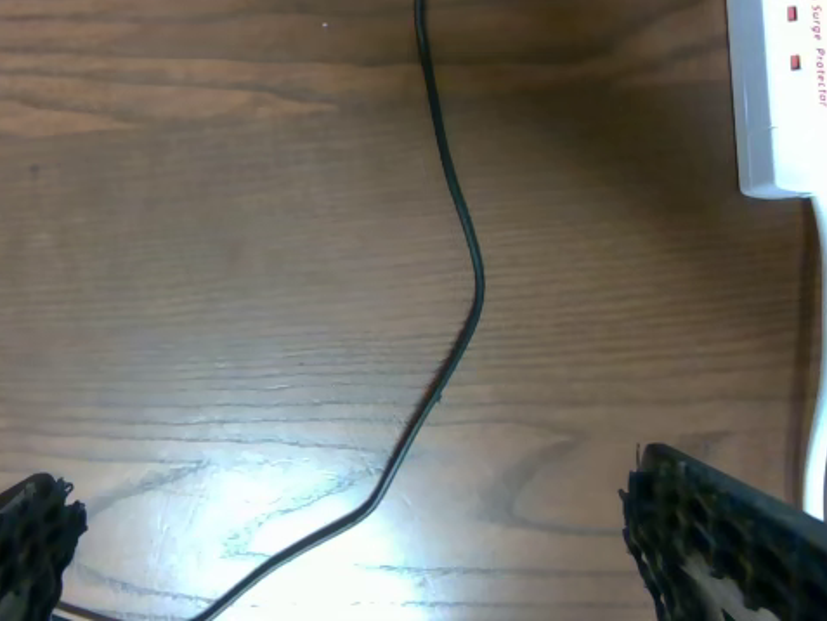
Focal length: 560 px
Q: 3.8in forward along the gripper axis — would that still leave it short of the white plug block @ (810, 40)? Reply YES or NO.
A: YES
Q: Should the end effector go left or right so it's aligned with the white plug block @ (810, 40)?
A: right
